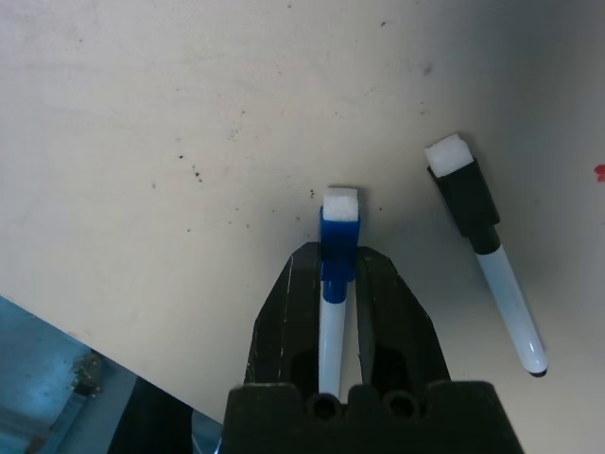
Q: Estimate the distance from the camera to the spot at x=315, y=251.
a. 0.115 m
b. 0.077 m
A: a
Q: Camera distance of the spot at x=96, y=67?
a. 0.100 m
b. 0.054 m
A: a
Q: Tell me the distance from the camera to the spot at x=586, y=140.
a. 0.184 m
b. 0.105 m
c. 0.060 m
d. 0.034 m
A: b
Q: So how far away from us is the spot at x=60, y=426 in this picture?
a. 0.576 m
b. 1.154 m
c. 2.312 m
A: b
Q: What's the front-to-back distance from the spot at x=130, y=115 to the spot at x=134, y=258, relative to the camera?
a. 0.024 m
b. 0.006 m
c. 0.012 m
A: a
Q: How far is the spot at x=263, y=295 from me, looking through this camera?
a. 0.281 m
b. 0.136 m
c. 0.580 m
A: b
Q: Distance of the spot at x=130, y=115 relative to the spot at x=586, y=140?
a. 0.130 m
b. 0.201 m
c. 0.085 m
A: a
